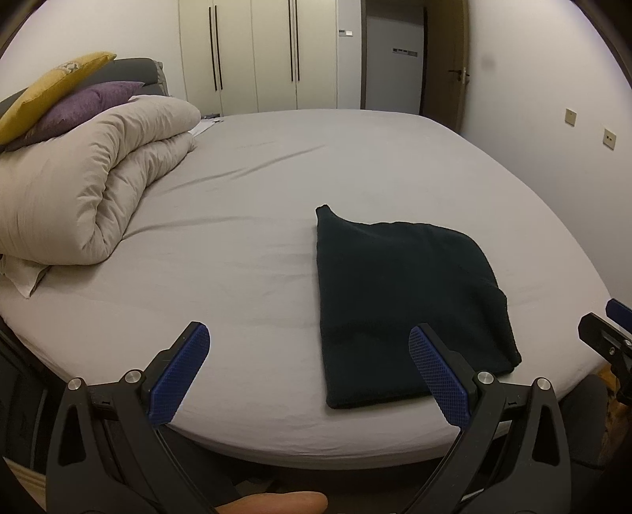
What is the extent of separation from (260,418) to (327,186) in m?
0.472

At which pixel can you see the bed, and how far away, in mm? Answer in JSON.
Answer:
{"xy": [277, 190], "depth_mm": 530}

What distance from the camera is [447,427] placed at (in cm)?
17.2

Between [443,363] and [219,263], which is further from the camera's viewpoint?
[219,263]

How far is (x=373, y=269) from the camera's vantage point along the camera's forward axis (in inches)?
12.02

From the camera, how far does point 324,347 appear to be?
0.256 m

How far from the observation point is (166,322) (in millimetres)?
274

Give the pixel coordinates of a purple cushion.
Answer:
[91, 103]

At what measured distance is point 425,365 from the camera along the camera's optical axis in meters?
0.093

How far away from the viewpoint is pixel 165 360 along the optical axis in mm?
75

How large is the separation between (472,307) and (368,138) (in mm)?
782

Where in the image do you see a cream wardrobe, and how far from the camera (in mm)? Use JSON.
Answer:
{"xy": [257, 55], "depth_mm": 1726}

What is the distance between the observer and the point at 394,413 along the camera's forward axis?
196mm

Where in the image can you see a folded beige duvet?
(91, 178)

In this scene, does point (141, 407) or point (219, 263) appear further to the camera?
point (219, 263)

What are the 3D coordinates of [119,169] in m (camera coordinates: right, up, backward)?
(-0.448, 0.205, -0.417)

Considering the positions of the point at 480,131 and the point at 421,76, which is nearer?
the point at 480,131

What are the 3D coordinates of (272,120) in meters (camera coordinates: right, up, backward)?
(-0.205, 0.745, -1.175)

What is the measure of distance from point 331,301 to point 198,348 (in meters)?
0.209

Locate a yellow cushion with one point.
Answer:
(51, 91)

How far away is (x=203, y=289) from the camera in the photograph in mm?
322

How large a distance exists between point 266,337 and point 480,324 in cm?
25.9
